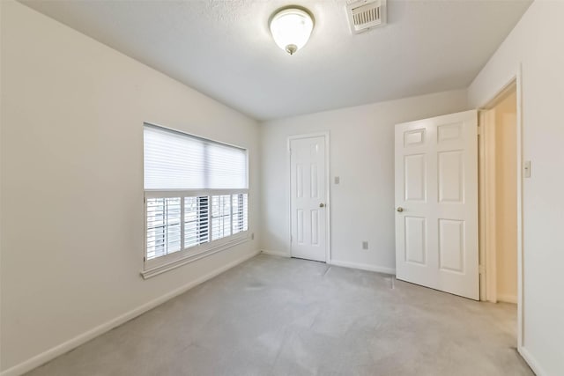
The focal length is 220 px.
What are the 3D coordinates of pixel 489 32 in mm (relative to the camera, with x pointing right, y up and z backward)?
(1606, 1207, -1707)

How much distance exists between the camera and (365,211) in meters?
3.22

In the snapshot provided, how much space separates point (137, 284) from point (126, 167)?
43.5 inches

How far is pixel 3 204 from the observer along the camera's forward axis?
1.38 m

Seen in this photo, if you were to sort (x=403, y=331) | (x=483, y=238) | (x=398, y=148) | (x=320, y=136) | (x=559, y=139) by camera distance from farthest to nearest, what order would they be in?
(x=320, y=136) → (x=398, y=148) → (x=483, y=238) → (x=403, y=331) → (x=559, y=139)

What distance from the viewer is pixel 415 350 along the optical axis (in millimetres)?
1591

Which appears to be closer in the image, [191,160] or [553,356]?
[553,356]

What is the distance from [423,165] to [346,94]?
4.21 feet

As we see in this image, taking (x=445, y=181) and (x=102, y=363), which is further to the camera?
(x=445, y=181)

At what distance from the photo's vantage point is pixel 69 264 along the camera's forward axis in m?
1.65

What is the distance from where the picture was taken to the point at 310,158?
3.61 metres

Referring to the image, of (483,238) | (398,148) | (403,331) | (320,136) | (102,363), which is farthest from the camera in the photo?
(320,136)

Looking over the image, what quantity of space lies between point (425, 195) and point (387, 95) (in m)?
1.37

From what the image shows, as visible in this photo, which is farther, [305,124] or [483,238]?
[305,124]

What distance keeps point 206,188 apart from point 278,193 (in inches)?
51.8

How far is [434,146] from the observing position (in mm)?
2559

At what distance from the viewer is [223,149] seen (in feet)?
10.8

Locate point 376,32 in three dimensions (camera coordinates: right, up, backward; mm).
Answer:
(731, 1204, -1703)

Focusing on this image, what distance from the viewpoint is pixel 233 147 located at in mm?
3479

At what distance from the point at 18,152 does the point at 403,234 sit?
11.9 feet

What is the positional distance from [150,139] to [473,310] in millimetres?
3627

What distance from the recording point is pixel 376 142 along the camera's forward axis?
3.14 m

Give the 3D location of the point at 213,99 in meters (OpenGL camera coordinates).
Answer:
(-0.92, 1.19, -2.98)
